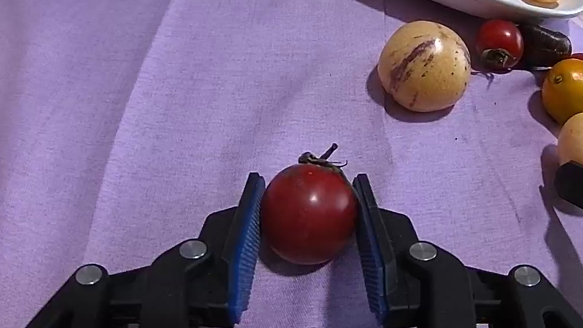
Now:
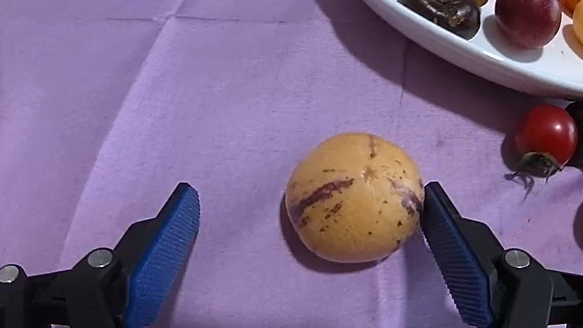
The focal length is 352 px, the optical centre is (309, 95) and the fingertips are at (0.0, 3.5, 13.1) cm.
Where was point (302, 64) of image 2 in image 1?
out of view
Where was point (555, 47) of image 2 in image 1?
out of view
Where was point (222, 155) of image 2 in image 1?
[255, 59]
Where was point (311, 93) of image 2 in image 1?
[317, 16]
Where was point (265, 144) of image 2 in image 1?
[288, 50]
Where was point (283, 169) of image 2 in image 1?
[308, 65]
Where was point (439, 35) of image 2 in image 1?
out of view
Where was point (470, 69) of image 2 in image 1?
out of view
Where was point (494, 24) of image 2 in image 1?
out of view
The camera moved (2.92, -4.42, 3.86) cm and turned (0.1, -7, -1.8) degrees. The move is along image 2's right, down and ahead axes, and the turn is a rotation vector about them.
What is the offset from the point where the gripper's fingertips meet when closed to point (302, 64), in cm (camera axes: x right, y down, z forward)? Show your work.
Same point in image 1: out of view, so can't triangulate
Depth by eye: about 17.4 cm
Right of the camera = (x - centre x) * depth / focal length = (302 - 309) * 17.4 / 352 = -0.3 cm
Down from the camera = (y - centre y) * depth / focal length = (64 - 95) * 17.4 / 352 = -1.5 cm
Offset = (right, down, depth) - fingertips = (-0.3, -1.5, 17.4) - (0.0, 3.5, 13.1) = (-0.3, -5.0, 4.3) cm
Between the fingers? no
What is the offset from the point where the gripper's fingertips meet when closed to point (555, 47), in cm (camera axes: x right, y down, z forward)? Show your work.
Same point in image 1: out of view, so can't triangulate
Depth by eye: about 18.0 cm
Right of the camera: about 15.4 cm
Down from the camera: about -3.0 cm
Offset = (right, down, depth) - fingertips = (15.4, -3.0, 18.0) - (0.0, 3.5, 13.1) = (15.4, -6.5, 4.9) cm
Between the fingers? no
